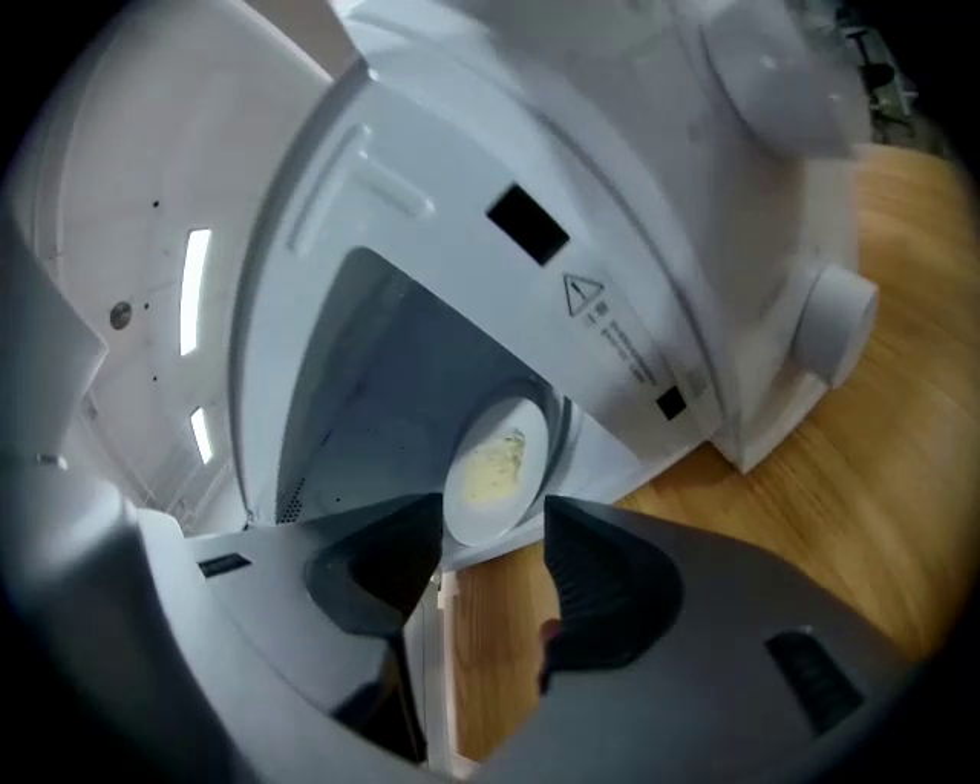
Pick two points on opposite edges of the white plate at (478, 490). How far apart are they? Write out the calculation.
Real size: about 15.7 cm
Opposite edges: (472, 545), (522, 397)
Size in the image = sqrt((522 - 472)^2 + (545 - 397)^2) = 156 px
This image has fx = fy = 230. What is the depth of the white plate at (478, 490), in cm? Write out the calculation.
Depth = focal length * real size / size in the image = 230 * 15.7 / 156 = 23.1 cm
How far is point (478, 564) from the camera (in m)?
0.24
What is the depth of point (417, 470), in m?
0.32
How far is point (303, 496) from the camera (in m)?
0.20
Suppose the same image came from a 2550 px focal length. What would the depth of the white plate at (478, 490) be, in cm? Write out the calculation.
Depth = focal length * real size / size in the image = 2550 * 15.7 / 156 = 256.6 cm
